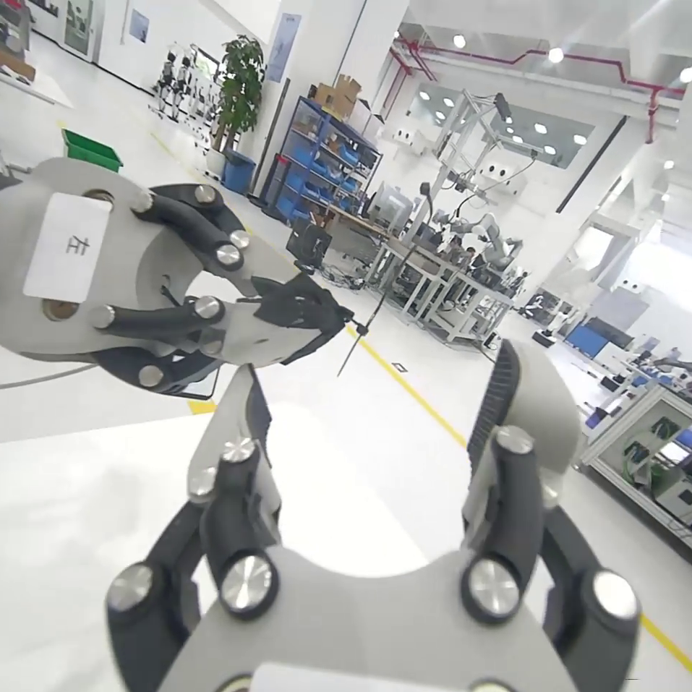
How long is the white label at [63, 263] from one end to the other (millimeters)? Digits only. 39
